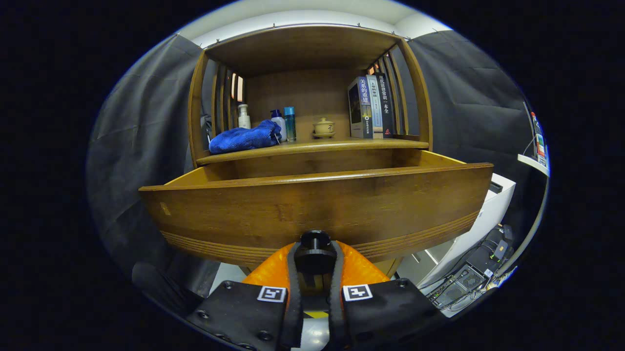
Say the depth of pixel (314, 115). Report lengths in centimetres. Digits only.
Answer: 62.7
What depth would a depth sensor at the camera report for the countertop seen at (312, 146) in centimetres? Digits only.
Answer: 30.5
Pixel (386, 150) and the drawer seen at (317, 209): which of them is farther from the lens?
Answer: pixel (386, 150)
